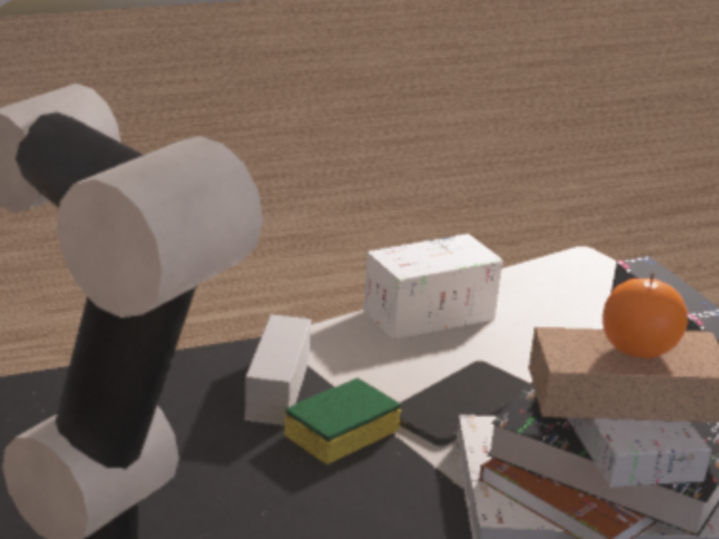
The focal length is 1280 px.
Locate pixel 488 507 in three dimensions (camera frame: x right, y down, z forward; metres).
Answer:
(0.103, 0.190, 1.021)

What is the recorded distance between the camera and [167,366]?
0.75m

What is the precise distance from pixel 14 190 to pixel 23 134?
5.0cm

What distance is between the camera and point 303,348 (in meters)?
1.21

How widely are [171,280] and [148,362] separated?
8.5 cm

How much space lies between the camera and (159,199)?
659 millimetres

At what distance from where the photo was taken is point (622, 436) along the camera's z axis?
983mm

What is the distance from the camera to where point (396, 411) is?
3.772 ft

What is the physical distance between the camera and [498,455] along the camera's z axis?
1053mm

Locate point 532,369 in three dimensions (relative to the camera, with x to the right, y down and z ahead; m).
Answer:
(0.139, 0.081, 1.045)

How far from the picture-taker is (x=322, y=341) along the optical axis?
4.270 ft

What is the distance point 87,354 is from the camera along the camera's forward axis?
0.74 metres

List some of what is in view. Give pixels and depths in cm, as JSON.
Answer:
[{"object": "sponge", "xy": [341, 419], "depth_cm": 111.9}, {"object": "box", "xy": [431, 285], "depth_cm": 130.4}, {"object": "phone", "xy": [457, 398], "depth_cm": 120.5}]
